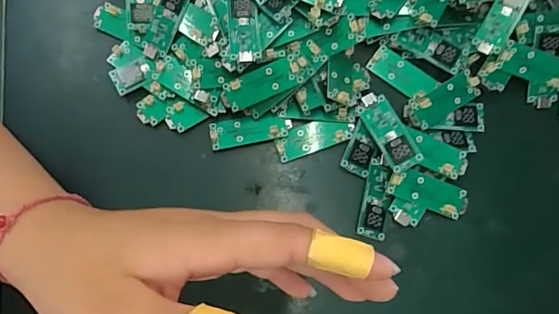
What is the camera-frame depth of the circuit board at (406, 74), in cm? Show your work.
Opposite edges: (373, 55), (427, 92)
Physical span across the line of sight ~ 4.3 cm
Span in pixels = sqrt((427 - 373)**2 + (92 - 55)**2) = 65 px
Focal length ~ 440 px
Distance from the camera = focal length * physical span / span in pixels = 440 * 4.3 / 65 = 29.1 cm
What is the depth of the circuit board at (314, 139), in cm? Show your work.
Opposite edges: (276, 151), (352, 124)
Physical span across the line of sight ~ 5.1 cm
Span in pixels = sqrt((352 - 276)**2 + (151 - 124)**2) = 81 px
Distance from the camera = focal length * physical span / span in pixels = 440 * 5.1 / 81 = 27.7 cm
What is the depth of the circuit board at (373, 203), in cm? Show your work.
Opposite edges: (382, 165), (369, 238)
Physical span across the line of sight ~ 4.5 cm
Span in pixels = sqrt((382 - 369)**2 + (238 - 165)**2) = 74 px
Distance from the camera = focal length * physical span / span in pixels = 440 * 4.5 / 74 = 26.8 cm
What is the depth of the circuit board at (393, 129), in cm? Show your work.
Opposite edges: (365, 95), (410, 167)
Physical span across the line of sight ~ 5.1 cm
Span in pixels = sqrt((410 - 365)**2 + (167 - 95)**2) = 85 px
Distance from the camera = focal length * physical span / span in pixels = 440 * 5.1 / 85 = 26.4 cm
